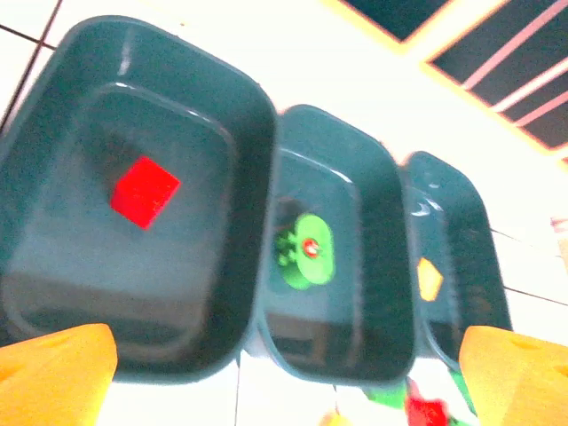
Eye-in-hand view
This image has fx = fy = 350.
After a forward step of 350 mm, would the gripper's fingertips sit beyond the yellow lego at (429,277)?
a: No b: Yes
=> b: Yes
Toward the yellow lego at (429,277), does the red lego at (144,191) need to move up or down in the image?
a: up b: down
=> b: down
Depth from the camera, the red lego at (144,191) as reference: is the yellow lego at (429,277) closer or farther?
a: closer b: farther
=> b: farther
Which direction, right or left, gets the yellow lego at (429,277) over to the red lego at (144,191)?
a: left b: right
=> a: left
